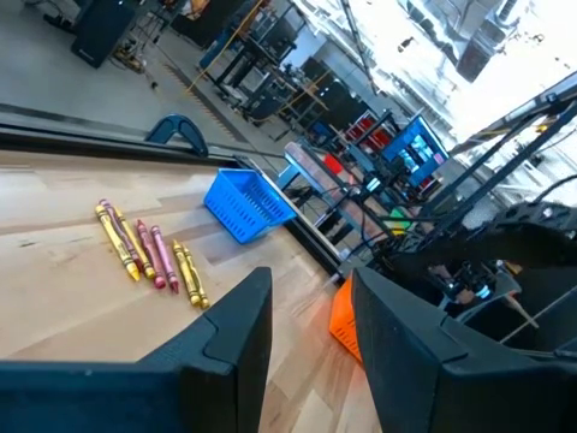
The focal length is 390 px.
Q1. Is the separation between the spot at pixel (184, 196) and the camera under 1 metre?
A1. Yes.

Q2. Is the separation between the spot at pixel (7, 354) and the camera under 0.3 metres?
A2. Yes.

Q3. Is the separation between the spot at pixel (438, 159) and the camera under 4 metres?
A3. Yes.

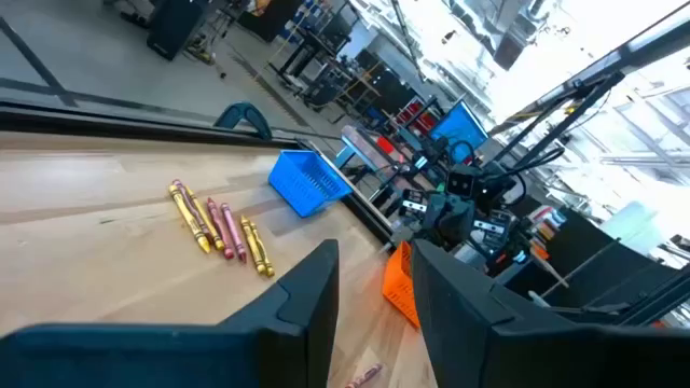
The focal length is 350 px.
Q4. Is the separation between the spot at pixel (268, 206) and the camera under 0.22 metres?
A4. No.

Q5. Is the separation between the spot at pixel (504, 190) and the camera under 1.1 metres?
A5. Yes.

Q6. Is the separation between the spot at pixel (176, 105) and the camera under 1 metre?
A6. No.

